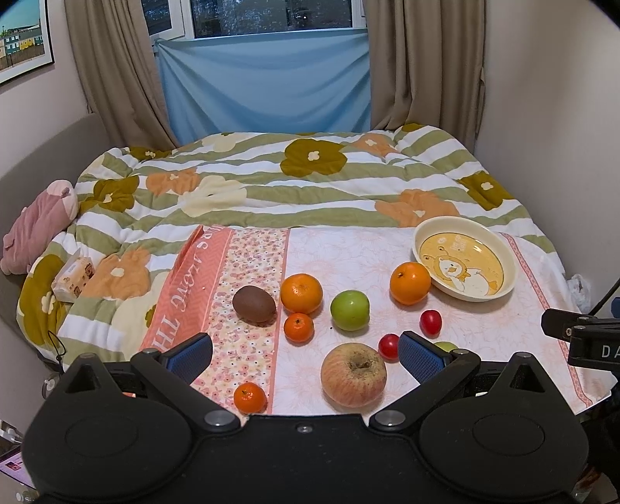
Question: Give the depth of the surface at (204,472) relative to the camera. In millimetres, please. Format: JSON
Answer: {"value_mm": 43}

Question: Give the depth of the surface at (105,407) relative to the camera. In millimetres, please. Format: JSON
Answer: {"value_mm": 54}

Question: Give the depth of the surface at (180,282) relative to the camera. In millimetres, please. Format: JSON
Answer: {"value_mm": 417}

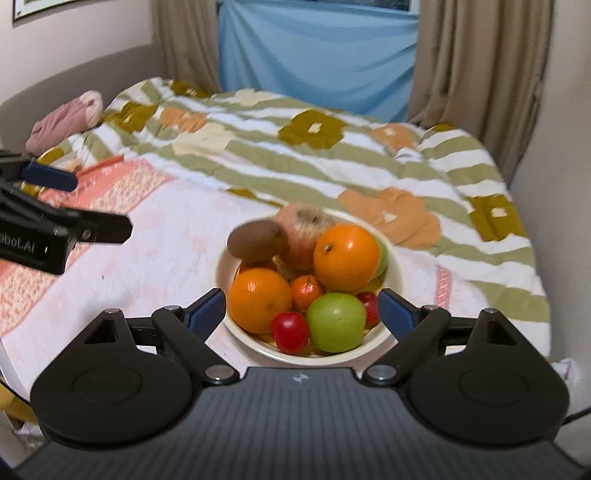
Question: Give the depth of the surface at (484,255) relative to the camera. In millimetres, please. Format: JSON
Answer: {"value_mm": 563}

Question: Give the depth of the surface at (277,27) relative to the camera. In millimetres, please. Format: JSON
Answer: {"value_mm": 1236}

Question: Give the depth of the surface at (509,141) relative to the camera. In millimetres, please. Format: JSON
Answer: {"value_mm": 1001}

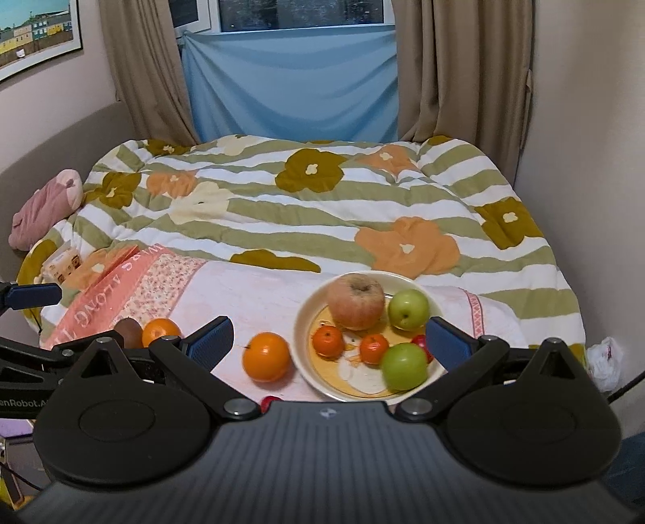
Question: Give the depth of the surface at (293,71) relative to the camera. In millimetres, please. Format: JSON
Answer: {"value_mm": 1332}

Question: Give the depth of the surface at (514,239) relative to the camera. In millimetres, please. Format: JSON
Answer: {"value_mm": 743}

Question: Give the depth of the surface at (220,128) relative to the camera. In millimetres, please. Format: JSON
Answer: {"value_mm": 1576}

